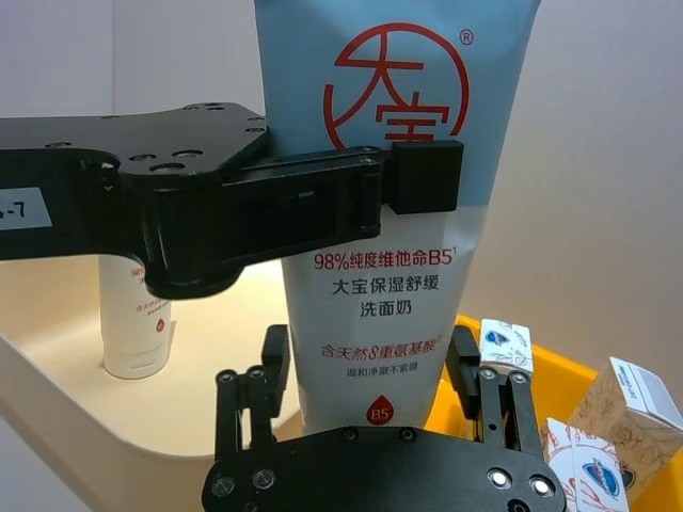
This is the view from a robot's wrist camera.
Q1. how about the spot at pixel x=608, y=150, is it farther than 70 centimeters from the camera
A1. No.

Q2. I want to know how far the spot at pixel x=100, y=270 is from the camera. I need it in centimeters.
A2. The spot at pixel x=100, y=270 sits about 28.8 centimeters away.

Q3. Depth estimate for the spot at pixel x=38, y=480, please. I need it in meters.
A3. Its depth is about 0.248 meters.

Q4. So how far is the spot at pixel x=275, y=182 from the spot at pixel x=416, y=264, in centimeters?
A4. approx 4.9 centimeters

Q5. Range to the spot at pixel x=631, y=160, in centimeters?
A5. Depth: 34.8 centimeters.

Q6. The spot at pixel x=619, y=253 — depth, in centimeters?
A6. About 36.8 centimeters.

